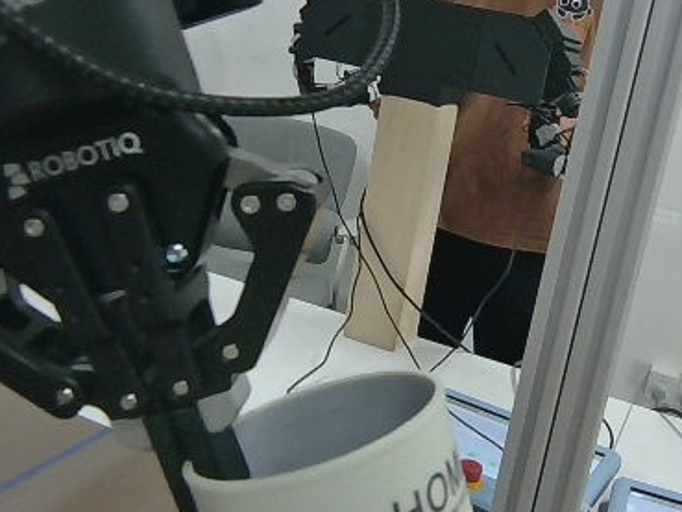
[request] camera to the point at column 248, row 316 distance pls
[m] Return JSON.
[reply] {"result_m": 0.242}
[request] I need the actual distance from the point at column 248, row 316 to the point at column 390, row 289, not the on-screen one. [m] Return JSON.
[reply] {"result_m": 1.116}
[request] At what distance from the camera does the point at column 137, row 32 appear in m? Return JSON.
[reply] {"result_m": 0.225}
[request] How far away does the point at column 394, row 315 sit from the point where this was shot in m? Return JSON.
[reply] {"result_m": 1.355}
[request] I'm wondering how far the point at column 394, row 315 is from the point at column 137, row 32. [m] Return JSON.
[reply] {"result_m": 1.148}
